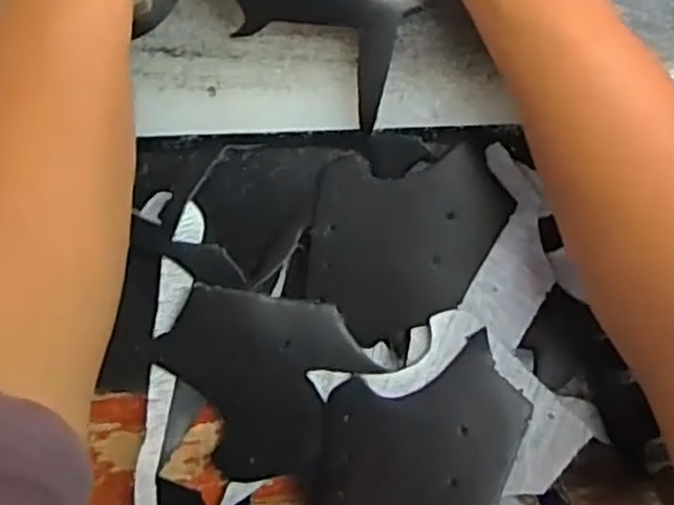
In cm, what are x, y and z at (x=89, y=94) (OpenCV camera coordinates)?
(-10.1, -6.5, 31.0)

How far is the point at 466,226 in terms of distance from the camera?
404 mm

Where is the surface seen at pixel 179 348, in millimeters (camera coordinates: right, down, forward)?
(-83, 50, 411)

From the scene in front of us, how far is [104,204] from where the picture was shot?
12.77 inches

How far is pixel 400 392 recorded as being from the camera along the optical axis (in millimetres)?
403

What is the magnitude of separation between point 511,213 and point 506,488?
14.3 centimetres

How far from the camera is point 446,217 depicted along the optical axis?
1.326 ft

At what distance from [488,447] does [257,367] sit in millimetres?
129

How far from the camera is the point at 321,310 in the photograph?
1.337 ft

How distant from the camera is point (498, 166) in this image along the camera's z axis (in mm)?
400

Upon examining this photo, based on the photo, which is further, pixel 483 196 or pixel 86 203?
pixel 483 196

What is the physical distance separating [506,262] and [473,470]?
0.364ft

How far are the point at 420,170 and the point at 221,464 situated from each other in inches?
7.59

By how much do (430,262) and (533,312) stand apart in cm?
6.3

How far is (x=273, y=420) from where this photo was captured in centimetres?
41.1

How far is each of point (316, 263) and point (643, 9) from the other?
0.714 feet

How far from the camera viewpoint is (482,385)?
398mm

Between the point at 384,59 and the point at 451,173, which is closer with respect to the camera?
the point at 384,59

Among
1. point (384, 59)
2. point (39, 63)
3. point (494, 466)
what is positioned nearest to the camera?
point (39, 63)

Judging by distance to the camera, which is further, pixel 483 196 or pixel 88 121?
pixel 483 196

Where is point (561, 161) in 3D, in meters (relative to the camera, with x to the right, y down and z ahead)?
(0.099, -0.040, 0.319)

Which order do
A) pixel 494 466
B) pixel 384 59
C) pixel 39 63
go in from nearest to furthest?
1. pixel 39 63
2. pixel 384 59
3. pixel 494 466

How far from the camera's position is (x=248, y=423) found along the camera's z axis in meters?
0.413
